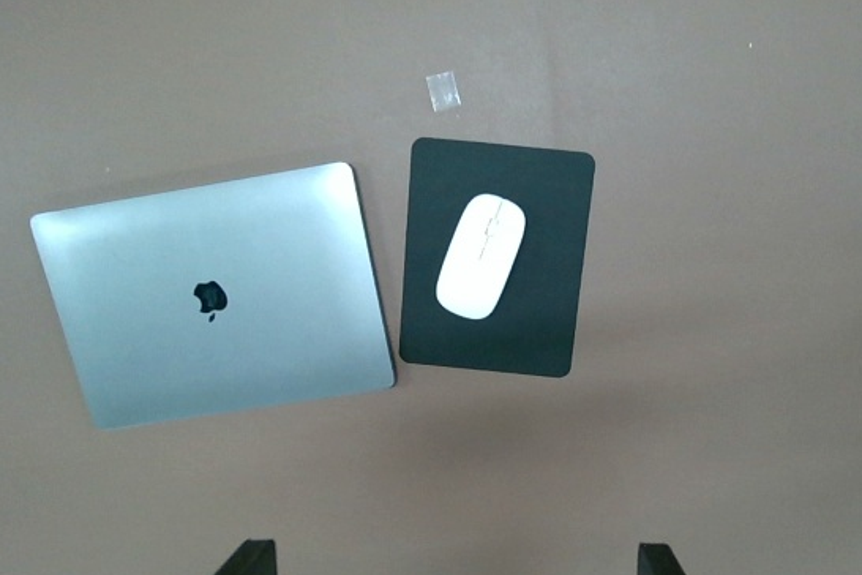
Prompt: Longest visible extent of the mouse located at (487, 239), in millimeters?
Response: 113 millimeters.

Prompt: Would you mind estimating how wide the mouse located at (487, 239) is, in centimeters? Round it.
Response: 6 centimeters.

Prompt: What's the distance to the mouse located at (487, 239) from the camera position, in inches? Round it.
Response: 22 inches.

